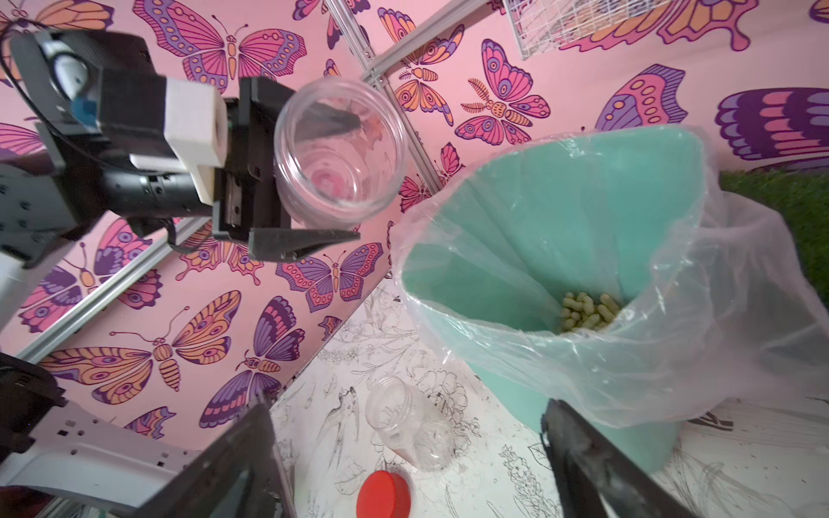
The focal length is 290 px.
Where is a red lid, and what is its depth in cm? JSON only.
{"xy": [384, 500], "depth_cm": 38.1}
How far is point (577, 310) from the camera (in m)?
0.40
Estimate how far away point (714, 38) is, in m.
0.35
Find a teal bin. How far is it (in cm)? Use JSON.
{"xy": [557, 222], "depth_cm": 35.7}
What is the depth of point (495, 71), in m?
0.56
